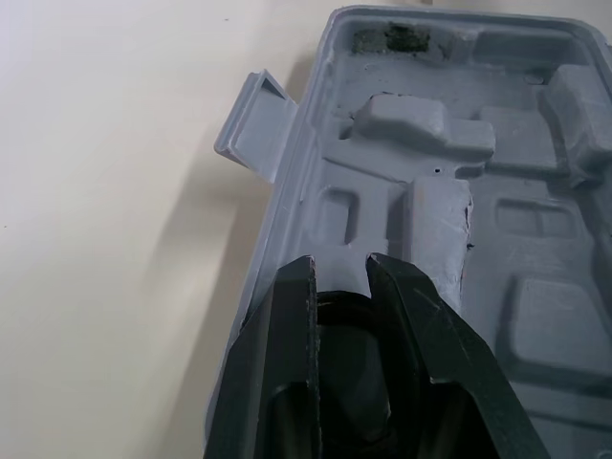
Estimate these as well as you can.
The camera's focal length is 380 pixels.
Of point (532,80) and the black tape roll located at (337,313), which sits deeper in the scene? Return JSON.
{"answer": "point (532,80)"}

Of point (415,76) and point (341,214), which sits deeper in the scene? Return JSON.
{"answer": "point (415,76)"}

Of point (426,257) and point (429,340), which sits deeper in the scene? Return JSON.
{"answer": "point (426,257)"}

Of point (311,284) and point (190,316), which sits deeper in the scene? Return JSON.
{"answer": "point (190,316)"}

